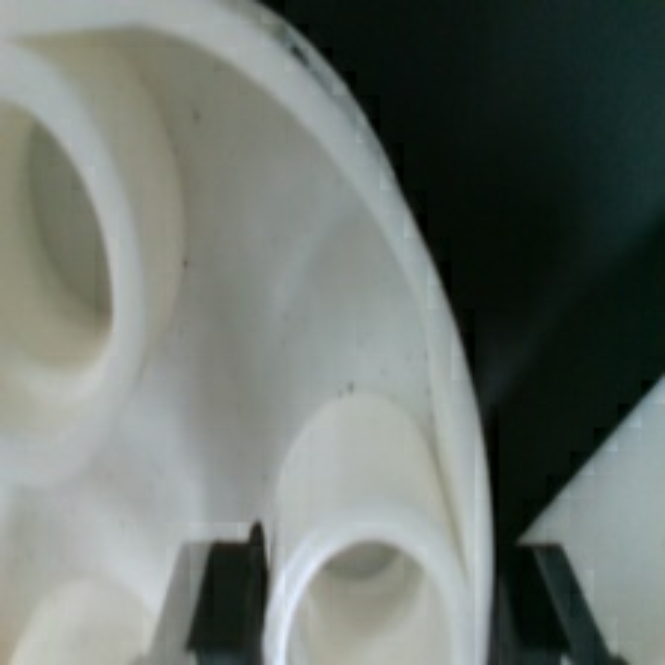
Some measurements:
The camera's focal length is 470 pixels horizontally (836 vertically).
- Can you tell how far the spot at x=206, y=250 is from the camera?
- 74 mm.
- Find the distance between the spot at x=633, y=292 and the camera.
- 91 mm.
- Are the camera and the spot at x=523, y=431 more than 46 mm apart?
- Yep.
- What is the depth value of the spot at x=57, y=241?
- 80 mm.
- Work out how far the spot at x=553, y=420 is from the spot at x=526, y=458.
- 7 mm.
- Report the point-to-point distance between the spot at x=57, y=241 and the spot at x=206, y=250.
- 27 mm.
